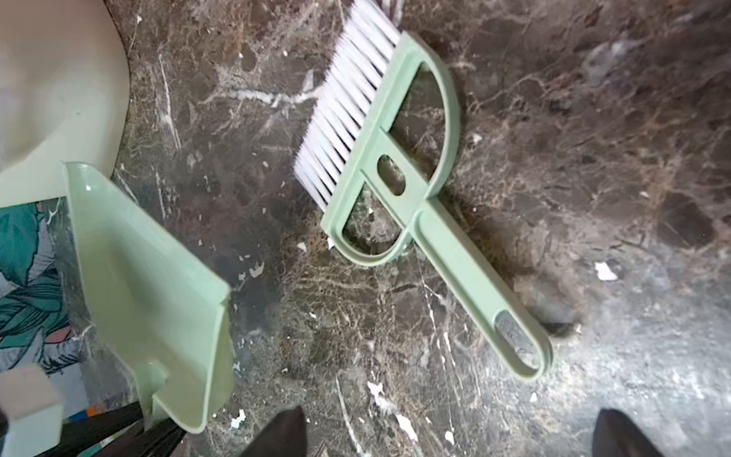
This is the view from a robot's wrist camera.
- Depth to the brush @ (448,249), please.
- The camera is 18.2 cm from the brush @ (448,249).
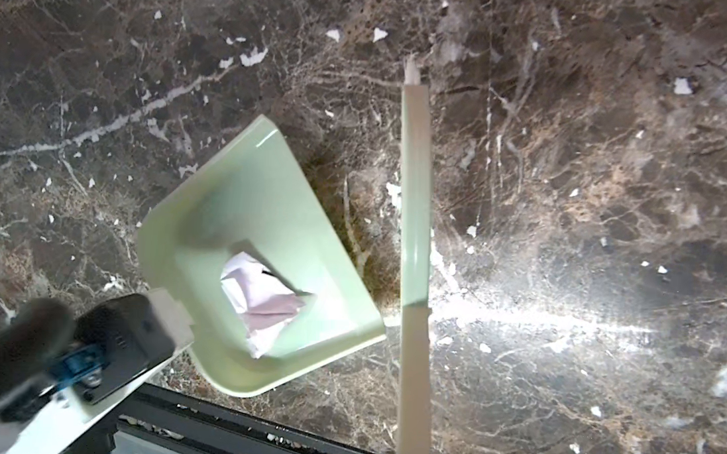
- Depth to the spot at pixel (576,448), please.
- The camera is 24.0 cm from the spot at pixel (576,448).
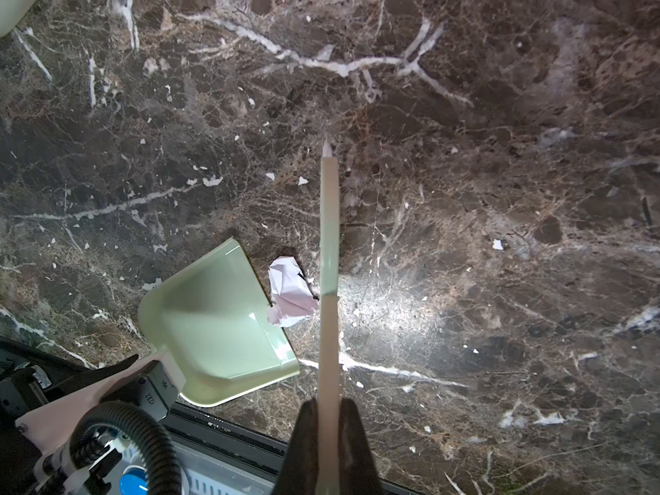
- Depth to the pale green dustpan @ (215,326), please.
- The camera is 28.2 cm from the pale green dustpan @ (215,326).
